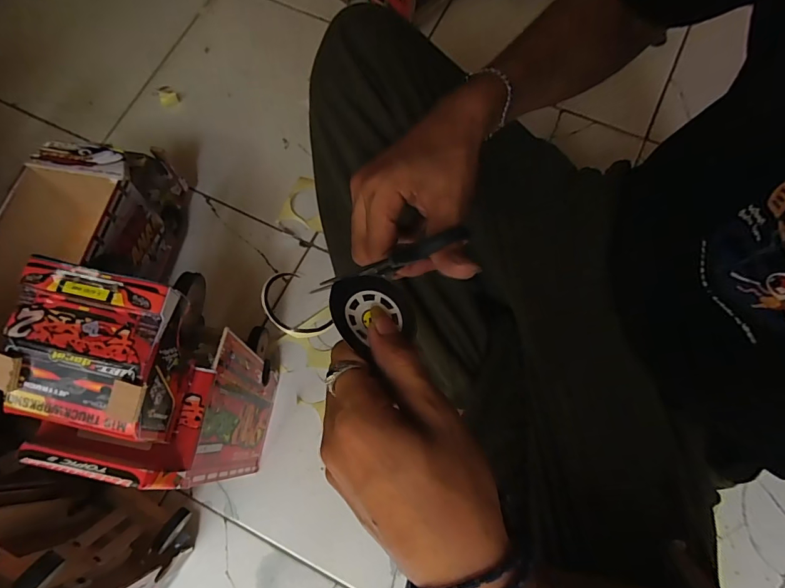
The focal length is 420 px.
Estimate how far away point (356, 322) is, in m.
0.233
